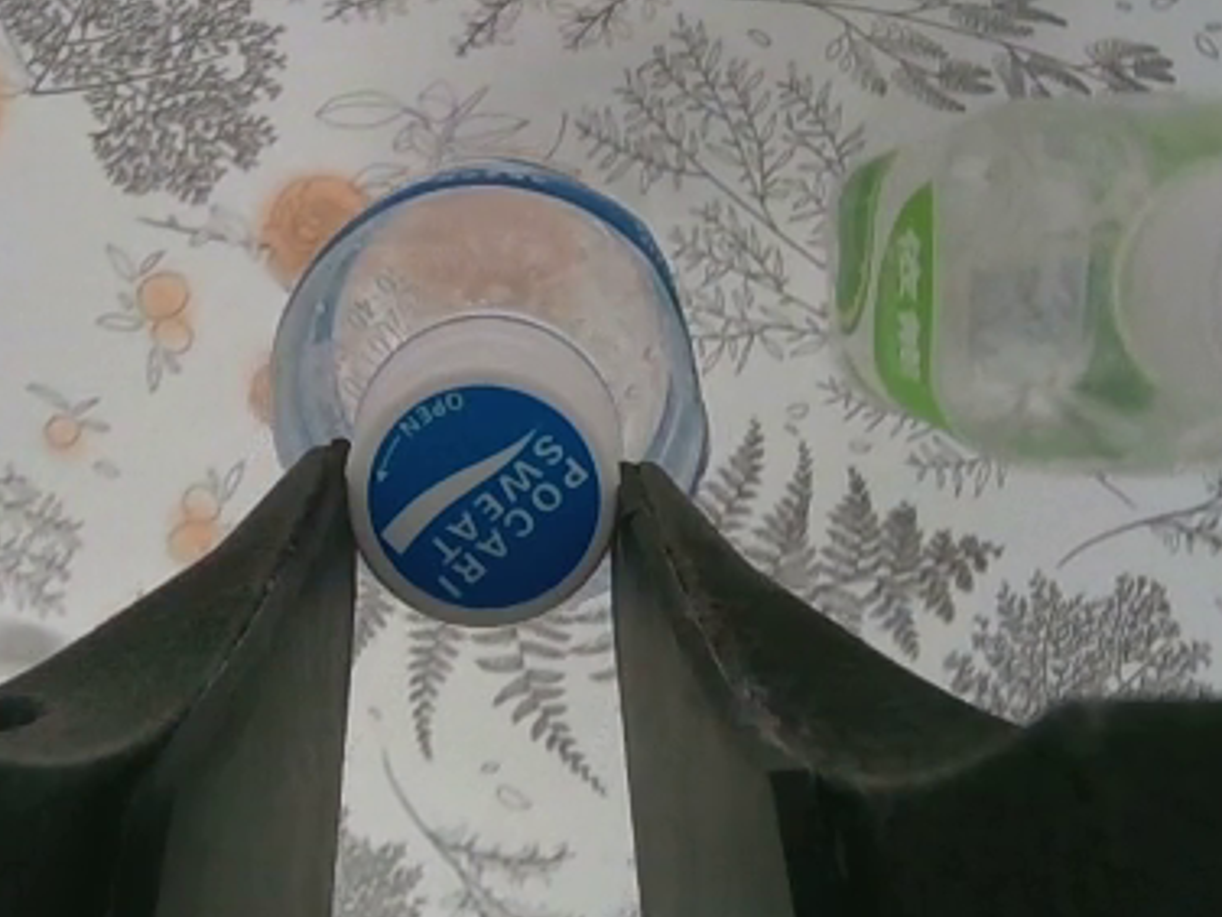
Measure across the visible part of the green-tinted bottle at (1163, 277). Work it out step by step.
Real size ~ 5.3 cm
Edges: (1163, 95), (1163, 469)
Size in pixels = 469 - 95 = 374 px
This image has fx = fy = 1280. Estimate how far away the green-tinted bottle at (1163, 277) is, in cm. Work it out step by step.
Depth = focal length * real size / size in pixels = 1280 * 5.3 / 374 = 18.1 cm
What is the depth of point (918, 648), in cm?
30.4
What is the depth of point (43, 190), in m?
0.32
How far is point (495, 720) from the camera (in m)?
0.31
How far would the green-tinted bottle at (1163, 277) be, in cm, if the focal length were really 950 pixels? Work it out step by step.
Depth = focal length * real size / size in pixels = 950 * 5.3 / 374 = 13.5 cm
